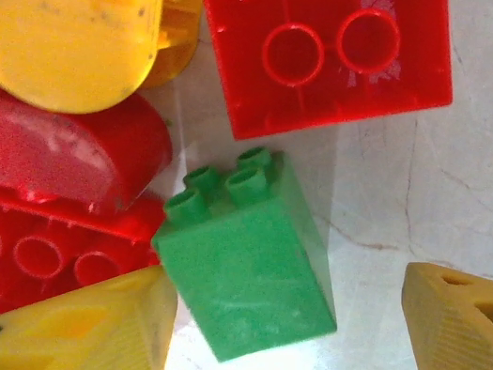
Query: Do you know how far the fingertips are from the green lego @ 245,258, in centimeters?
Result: 1.8 centimeters
